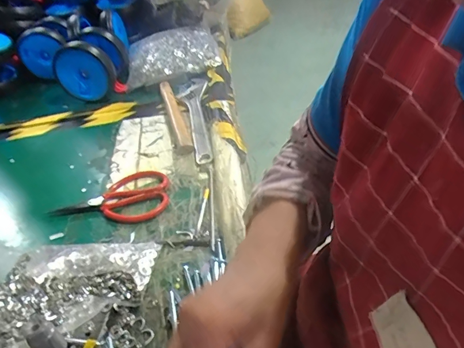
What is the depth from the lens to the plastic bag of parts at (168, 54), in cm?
93.1
